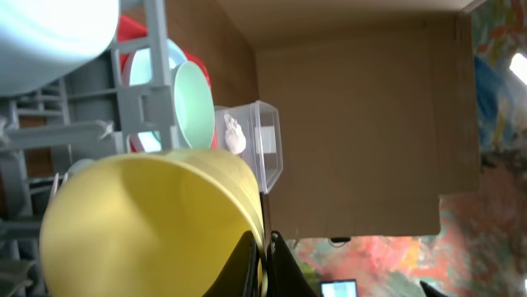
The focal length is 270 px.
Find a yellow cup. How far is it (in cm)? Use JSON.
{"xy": [149, 218], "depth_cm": 13.5}
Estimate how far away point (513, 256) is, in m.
2.147
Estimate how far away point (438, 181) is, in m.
0.969
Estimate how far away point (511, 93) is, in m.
2.097
